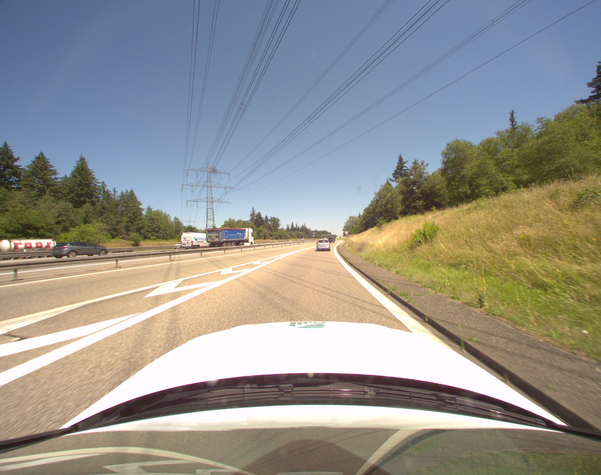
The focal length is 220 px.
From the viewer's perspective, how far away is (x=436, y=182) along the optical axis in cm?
3602

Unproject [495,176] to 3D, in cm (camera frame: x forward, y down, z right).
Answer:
(2825, -739, 2400)

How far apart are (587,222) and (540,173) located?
3181 cm

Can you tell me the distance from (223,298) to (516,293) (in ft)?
21.2

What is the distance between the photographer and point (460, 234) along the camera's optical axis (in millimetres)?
10283

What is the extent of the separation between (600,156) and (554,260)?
2850 cm

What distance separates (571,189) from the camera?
812 cm

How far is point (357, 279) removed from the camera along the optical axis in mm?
8258

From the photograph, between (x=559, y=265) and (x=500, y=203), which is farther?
(x=500, y=203)

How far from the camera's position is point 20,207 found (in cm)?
5753

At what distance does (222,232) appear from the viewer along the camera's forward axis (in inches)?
1295

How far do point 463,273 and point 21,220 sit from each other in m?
79.5

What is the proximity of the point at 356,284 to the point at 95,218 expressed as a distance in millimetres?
104232

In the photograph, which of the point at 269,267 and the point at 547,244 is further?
the point at 269,267

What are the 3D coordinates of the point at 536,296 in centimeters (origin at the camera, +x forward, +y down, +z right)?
(436, 115, 450)

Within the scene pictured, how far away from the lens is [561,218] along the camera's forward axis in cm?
678

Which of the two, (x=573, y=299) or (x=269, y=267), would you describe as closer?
(x=573, y=299)

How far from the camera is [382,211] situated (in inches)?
2537

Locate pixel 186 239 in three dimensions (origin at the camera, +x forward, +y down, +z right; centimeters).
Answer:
(3206, 43, -1690)

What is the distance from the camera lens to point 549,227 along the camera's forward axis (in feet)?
21.5

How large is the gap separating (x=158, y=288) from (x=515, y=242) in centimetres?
1068

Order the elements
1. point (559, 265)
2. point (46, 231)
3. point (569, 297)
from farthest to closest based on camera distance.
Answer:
1. point (46, 231)
2. point (559, 265)
3. point (569, 297)

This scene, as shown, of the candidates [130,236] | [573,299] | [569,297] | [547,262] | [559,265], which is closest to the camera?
[569,297]
